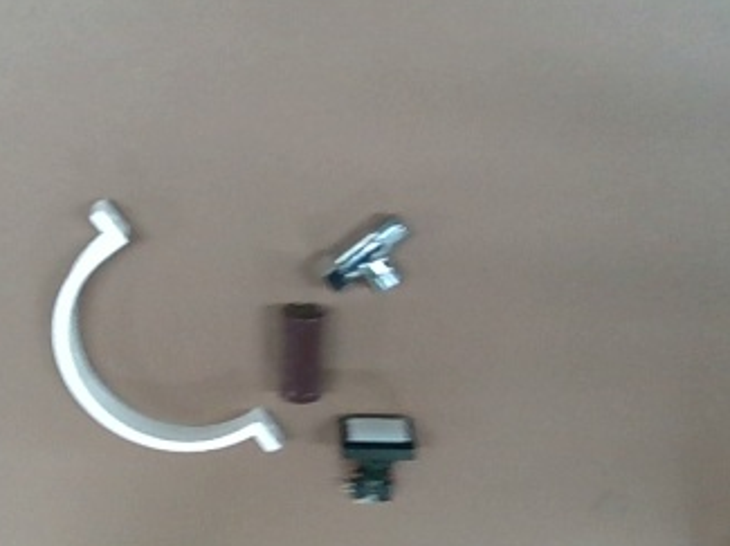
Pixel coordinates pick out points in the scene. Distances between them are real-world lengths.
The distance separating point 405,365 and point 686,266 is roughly 0.20 m.
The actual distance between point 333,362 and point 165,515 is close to 0.17 m.
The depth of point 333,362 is 0.59 m.
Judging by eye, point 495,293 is 0.59 m from the camera.
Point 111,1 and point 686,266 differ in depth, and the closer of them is point 111,1.
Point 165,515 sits 0.62 m from the camera.
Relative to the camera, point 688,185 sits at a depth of 0.57 m.
